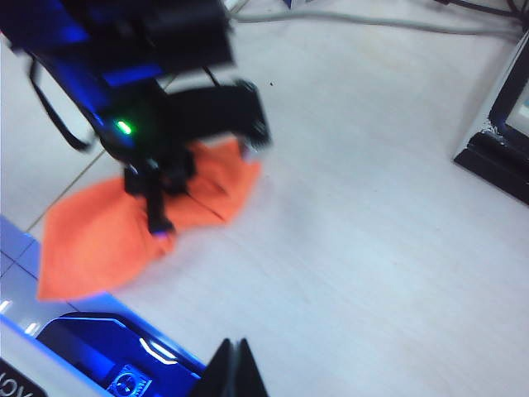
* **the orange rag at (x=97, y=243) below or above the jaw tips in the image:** above
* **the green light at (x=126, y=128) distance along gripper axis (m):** 0.175
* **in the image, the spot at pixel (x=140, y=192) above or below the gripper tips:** above
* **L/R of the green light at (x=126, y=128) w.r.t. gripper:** left
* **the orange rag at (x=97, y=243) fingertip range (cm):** 28.8
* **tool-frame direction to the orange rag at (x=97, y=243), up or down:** down
